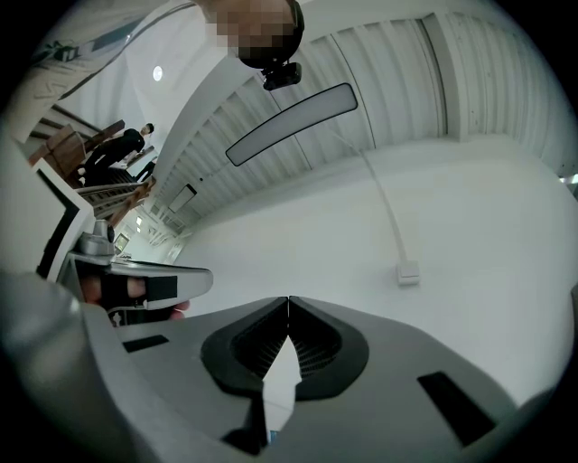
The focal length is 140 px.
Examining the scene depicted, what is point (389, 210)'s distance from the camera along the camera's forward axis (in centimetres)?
61.0

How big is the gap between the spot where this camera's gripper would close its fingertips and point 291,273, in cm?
61.2

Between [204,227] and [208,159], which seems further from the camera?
[204,227]

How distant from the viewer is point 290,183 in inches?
55.60

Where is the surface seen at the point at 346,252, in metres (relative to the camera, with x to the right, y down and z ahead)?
(0.272, 0.109, 0.606)

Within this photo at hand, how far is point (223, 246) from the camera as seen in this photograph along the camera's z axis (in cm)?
129.6

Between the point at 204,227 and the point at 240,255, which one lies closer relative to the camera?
the point at 240,255

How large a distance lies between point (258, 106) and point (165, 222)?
12.969 ft

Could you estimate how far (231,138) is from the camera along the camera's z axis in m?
1.289

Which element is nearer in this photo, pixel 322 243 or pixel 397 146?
pixel 322 243

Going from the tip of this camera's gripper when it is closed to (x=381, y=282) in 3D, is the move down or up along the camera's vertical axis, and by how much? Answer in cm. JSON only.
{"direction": "down", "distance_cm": 15.0}

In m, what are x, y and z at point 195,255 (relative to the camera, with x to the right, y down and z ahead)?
(-1.217, 0.339, 1.571)

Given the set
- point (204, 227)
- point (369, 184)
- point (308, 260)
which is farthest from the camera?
point (204, 227)

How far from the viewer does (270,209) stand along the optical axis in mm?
1264

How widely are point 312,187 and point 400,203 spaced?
689mm

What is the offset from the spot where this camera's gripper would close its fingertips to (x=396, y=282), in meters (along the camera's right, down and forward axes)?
(0.412, 0.145, 0.304)

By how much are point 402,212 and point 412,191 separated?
0.606 ft

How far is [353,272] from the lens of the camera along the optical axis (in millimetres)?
530

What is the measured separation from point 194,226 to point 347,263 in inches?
119.17

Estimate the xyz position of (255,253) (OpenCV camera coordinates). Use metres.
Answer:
(-0.240, 0.174, 0.959)

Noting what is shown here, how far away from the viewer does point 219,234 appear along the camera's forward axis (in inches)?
60.36

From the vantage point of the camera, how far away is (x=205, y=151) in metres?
1.465

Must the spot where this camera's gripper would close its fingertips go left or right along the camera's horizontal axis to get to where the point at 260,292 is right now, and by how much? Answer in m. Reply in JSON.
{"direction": "left", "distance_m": 0.149}

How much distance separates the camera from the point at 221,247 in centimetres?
130.5

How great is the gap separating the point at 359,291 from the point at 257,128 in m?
1.204

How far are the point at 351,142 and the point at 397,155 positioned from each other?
1.392 feet

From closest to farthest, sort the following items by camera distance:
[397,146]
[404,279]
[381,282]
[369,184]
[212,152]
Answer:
[404,279], [381,282], [369,184], [397,146], [212,152]
